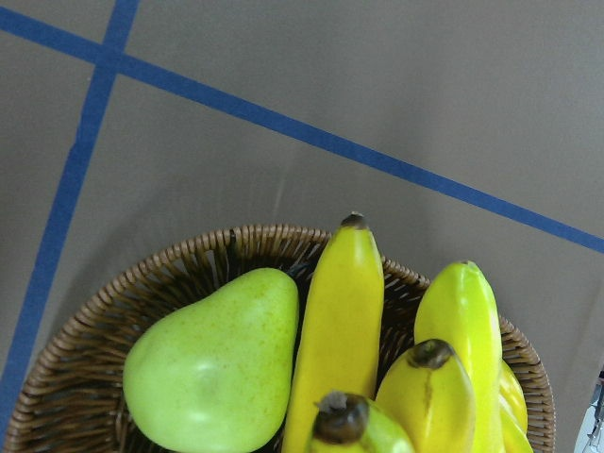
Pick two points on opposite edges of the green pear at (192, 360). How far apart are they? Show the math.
Actual size ≈ 7.2 cm
Edge pixels: (125, 360), (293, 360)
Apparent size = 293 − 125 = 168 px
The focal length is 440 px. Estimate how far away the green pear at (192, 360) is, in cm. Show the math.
Depth = focal length × actual size / apparent size = 440 × 7.2 / 168 = 18.9 cm
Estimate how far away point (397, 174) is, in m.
0.27
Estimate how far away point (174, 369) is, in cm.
17.4
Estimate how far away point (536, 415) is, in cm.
28.3
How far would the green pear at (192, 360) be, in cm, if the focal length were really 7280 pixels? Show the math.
Depth = focal length × actual size / apparent size = 7280 × 7.2 / 168 = 312.0 cm
